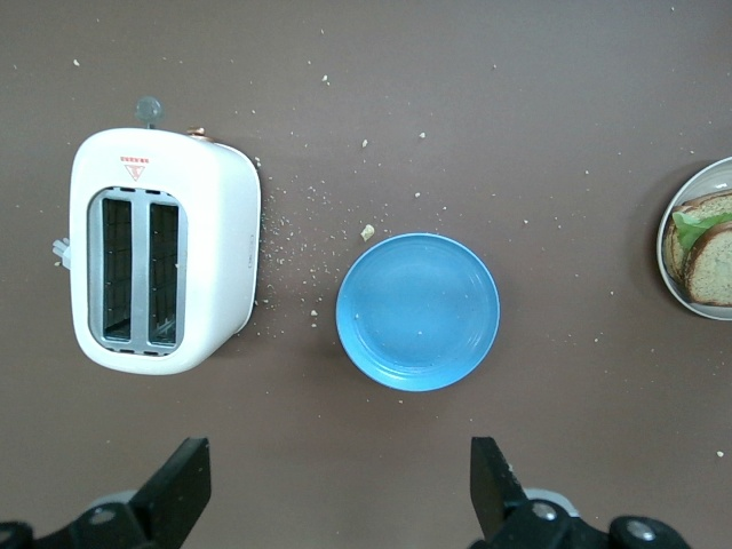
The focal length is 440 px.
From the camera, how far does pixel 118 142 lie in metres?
0.371

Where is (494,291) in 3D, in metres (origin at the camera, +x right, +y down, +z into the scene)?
(0.151, 0.014, 0.534)

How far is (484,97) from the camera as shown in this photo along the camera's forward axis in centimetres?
51.9

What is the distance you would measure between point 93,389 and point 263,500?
0.903 feet

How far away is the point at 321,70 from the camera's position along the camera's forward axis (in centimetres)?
51.3

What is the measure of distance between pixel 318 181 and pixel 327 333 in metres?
0.191

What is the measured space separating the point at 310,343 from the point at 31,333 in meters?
0.363

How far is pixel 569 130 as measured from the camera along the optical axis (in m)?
0.525

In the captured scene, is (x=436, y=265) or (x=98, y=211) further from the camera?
(x=436, y=265)

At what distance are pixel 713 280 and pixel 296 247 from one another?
1.609ft

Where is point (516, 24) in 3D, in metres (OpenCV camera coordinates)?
(0.168, -0.293, 0.504)

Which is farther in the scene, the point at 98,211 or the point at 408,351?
the point at 408,351

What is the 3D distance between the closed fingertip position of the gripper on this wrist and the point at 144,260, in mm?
308

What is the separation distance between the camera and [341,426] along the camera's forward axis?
1.952 feet

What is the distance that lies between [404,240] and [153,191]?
27.4 centimetres

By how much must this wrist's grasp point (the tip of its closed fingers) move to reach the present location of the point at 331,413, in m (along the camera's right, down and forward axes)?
(-0.041, 0.117, 0.427)

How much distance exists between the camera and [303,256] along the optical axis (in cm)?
55.3

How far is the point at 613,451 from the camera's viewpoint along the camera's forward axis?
0.601m

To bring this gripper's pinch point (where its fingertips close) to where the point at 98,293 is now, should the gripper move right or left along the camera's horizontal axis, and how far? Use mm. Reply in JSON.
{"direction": "left", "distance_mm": 237}

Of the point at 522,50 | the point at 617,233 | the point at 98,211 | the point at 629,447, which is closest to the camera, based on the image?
the point at 98,211

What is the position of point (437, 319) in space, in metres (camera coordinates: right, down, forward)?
(0.086, 0.051, 0.562)

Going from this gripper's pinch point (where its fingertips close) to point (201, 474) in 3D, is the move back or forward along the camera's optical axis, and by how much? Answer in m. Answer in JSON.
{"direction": "back", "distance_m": 0.020}

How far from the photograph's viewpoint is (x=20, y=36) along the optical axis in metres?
0.506

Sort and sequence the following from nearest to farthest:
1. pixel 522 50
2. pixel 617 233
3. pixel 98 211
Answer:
pixel 98 211, pixel 522 50, pixel 617 233

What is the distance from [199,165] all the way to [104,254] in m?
0.123

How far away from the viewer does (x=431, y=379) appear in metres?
0.563
